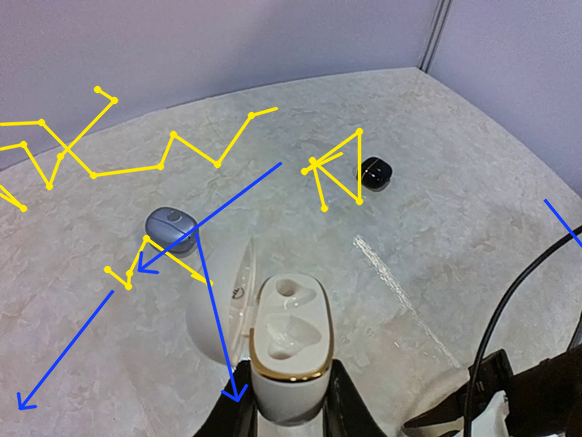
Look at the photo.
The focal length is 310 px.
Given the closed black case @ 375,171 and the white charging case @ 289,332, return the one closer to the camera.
the white charging case
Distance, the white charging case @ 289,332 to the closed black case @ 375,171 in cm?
38.0 centimetres
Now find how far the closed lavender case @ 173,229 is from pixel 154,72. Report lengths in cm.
32.4 centimetres
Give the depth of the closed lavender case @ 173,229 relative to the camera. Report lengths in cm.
31.7 centimetres
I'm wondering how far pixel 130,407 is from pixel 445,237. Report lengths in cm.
42.3 centimetres
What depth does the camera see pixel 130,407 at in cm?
21.7 centimetres
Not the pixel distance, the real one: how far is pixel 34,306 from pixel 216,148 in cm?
33.2 centimetres
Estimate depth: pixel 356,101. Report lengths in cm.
60.3 centimetres
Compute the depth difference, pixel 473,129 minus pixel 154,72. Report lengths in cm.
14.6 centimetres
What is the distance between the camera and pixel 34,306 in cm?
25.5 centimetres
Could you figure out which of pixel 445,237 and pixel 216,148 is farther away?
pixel 216,148
